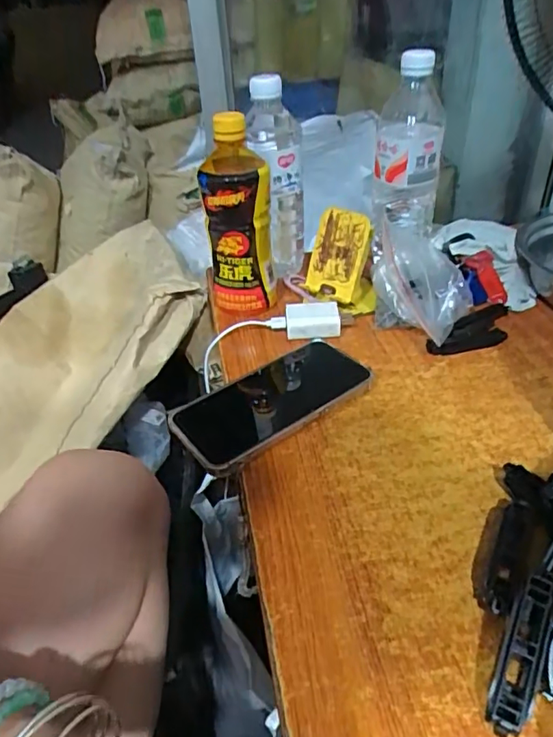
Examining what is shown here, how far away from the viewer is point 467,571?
0.32m

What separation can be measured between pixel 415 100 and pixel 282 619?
49.1 centimetres

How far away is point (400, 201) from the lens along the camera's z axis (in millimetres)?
596

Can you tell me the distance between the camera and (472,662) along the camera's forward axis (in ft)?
0.91

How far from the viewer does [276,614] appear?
0.997ft

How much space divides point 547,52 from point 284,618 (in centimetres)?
133.9

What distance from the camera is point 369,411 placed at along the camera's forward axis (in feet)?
1.44

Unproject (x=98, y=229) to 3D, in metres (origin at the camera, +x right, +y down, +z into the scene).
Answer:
(-0.452, -0.354, 1.331)

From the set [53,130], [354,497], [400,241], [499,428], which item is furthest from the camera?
[53,130]

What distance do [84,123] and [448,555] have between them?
200.1cm

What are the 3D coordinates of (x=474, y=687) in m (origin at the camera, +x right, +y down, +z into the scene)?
(0.102, 0.164, 0.269)

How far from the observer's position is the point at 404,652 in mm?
283

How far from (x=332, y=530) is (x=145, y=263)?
53.5cm

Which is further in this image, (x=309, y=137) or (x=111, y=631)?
(x=309, y=137)

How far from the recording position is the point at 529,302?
0.55m

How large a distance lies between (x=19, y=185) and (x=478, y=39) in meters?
1.13

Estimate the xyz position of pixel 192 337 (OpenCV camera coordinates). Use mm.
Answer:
(-121, -45, 756)

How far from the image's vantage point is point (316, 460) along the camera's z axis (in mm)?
397

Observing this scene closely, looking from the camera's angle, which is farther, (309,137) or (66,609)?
(309,137)

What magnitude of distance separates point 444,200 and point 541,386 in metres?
1.26

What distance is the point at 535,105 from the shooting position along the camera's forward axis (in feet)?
4.21

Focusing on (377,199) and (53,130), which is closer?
(377,199)

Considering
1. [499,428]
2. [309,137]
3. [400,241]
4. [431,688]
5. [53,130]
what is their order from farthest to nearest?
[53,130]
[309,137]
[400,241]
[499,428]
[431,688]
